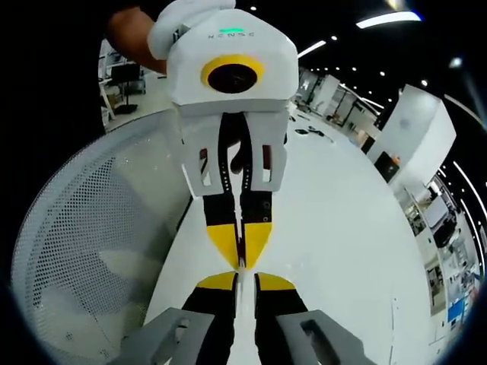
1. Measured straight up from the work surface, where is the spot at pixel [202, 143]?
Around 17.6 cm
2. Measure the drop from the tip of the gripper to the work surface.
Around 11.4 cm
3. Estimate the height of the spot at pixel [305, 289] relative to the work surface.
Around 0.0 cm
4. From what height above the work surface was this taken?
Around 23.6 cm
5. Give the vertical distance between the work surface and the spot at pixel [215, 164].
Around 16.3 cm
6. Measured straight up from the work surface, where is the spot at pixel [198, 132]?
Around 18.4 cm
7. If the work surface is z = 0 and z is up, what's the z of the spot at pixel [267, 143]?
Around 18.8 cm
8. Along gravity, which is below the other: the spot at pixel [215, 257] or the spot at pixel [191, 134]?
The spot at pixel [215, 257]
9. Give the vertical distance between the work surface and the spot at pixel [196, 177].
Around 15.1 cm
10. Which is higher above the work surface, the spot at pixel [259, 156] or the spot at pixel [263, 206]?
The spot at pixel [259, 156]
